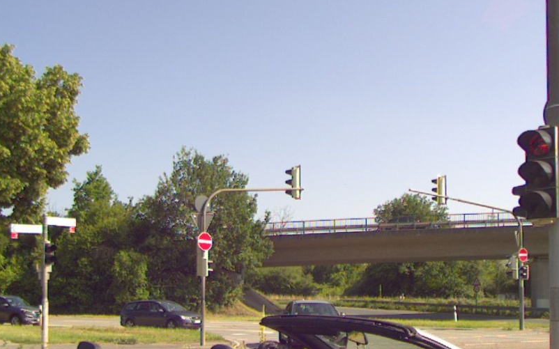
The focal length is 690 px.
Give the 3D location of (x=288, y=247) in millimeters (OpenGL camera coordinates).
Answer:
(667, -6073, -58941)

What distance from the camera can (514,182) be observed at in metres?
9.53

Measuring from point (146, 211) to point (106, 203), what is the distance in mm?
3166

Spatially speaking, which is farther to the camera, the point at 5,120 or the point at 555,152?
the point at 5,120

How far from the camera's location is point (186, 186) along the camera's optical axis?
47.3 meters

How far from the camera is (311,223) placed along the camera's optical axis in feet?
186

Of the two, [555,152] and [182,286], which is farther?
[182,286]

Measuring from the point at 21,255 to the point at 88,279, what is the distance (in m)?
7.89

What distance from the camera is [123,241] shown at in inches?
1941

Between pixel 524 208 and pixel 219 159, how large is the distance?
44560 mm

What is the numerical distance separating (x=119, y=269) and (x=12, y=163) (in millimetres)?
24620

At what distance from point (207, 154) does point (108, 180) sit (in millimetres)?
9896

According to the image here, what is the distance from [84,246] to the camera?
4872 cm

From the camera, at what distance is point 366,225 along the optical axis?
180 feet

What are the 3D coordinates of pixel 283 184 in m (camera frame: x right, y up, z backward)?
(0.10, -0.39, -25.53)

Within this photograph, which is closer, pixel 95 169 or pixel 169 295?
pixel 169 295

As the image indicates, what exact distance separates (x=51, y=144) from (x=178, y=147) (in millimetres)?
30385

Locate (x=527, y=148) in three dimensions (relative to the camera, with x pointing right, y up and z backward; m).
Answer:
(3.15, 0.29, -9.21)

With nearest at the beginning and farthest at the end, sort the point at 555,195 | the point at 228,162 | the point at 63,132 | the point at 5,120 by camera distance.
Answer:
the point at 555,195
the point at 5,120
the point at 63,132
the point at 228,162

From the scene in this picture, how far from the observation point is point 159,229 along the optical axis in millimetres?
50166

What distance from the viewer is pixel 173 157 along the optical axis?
50067 mm

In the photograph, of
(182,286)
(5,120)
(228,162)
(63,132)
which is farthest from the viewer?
(228,162)

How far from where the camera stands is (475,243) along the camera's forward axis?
187 feet
